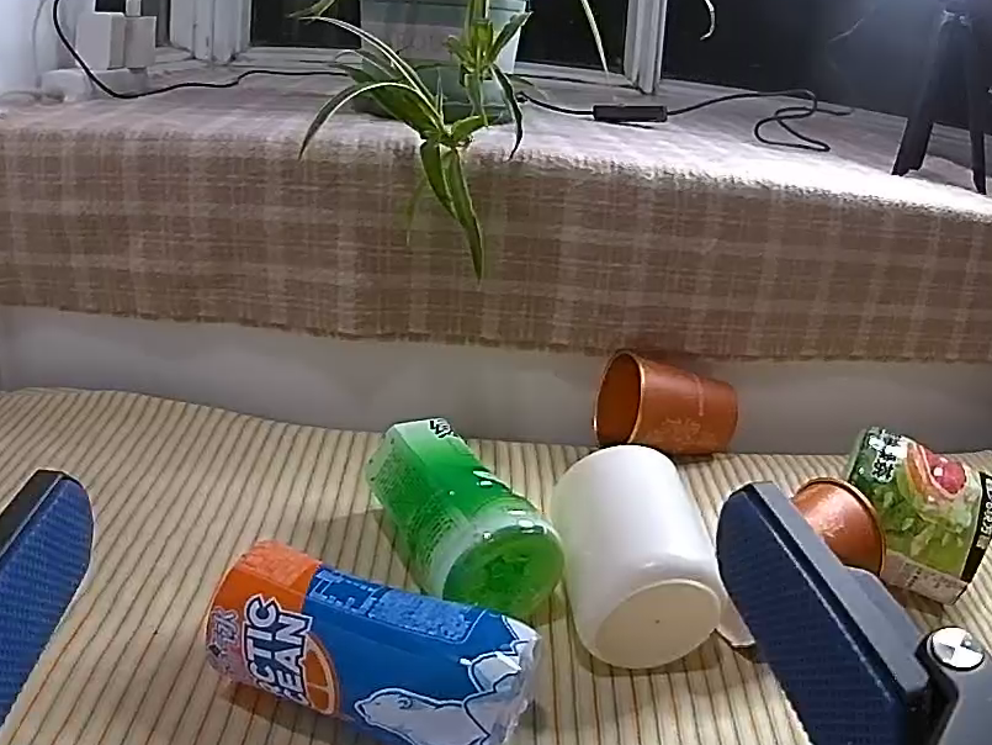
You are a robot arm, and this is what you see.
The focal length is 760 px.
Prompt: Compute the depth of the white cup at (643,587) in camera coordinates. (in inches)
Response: 11.4 inches

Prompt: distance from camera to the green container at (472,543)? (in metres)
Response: 0.319 metres

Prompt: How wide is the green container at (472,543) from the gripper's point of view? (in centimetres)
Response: 6.2 centimetres

